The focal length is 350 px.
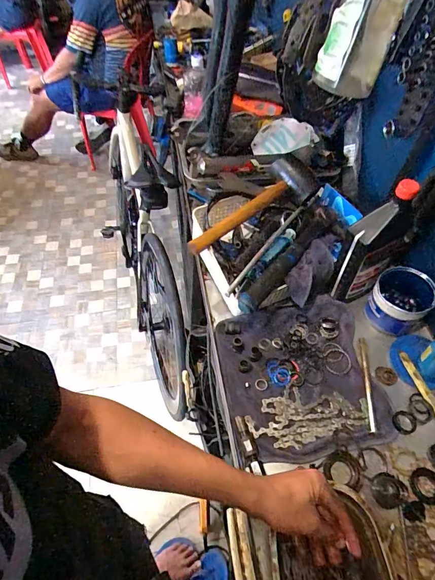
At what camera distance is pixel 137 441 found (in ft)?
1.331

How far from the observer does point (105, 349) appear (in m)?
1.613

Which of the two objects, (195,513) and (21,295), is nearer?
(195,513)

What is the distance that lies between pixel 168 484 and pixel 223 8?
876 mm

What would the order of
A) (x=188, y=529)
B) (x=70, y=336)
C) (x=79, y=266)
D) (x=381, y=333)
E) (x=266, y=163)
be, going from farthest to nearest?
(x=79, y=266)
(x=70, y=336)
(x=188, y=529)
(x=266, y=163)
(x=381, y=333)

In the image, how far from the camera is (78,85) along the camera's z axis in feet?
5.558

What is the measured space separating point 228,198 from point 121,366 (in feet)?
3.541

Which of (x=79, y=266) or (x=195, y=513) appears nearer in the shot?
(x=195, y=513)

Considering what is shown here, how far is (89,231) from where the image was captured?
6.566 feet

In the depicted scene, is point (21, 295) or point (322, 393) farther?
point (21, 295)

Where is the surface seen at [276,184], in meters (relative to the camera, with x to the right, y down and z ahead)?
(0.131, -0.235, 0.775)

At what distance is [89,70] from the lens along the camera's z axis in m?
1.681

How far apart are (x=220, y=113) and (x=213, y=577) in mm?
1364

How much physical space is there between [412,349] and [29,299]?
5.495 feet

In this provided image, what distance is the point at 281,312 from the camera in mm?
709

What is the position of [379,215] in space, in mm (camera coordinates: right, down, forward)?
(265, -122, 570)

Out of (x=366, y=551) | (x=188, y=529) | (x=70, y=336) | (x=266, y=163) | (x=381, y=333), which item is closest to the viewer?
(x=366, y=551)

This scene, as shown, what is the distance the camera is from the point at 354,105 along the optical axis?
0.783 m

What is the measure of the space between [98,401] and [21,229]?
6.232 feet

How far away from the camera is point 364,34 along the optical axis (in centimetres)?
35.9

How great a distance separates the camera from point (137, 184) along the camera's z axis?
0.972 m

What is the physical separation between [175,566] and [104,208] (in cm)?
174.7

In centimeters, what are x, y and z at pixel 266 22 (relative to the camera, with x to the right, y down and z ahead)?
(17.7, -95.7, 124.6)
